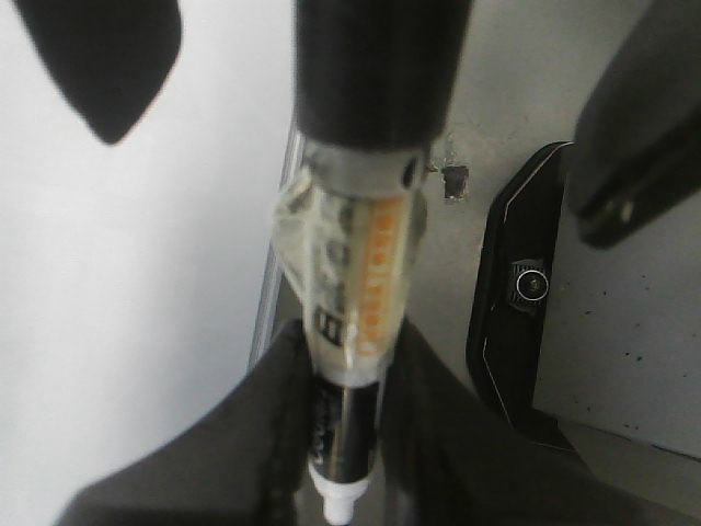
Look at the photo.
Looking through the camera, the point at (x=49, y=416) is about 288 millimeters away.
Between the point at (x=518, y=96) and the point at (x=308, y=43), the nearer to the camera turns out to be the point at (x=308, y=43).
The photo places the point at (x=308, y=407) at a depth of 107 millimeters.
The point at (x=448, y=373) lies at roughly 96 millimeters from the camera.
